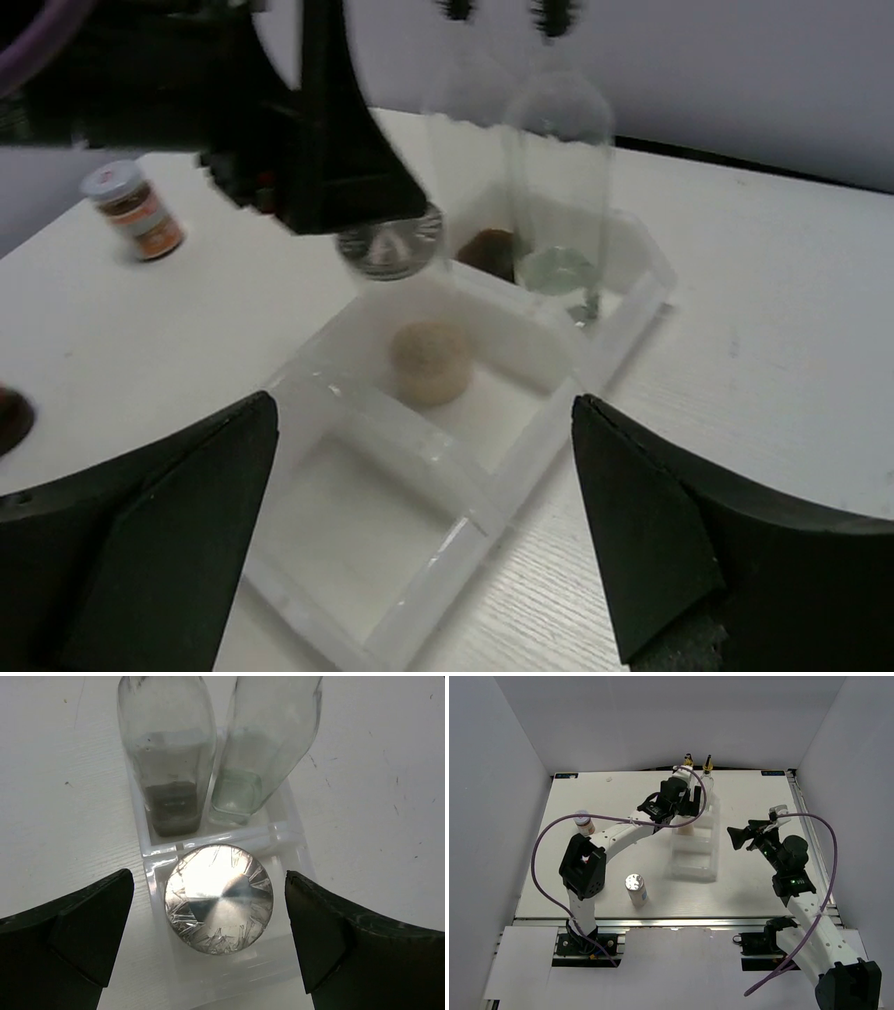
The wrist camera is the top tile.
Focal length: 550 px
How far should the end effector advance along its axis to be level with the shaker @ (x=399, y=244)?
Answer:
171mm
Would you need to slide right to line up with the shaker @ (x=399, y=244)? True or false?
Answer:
false
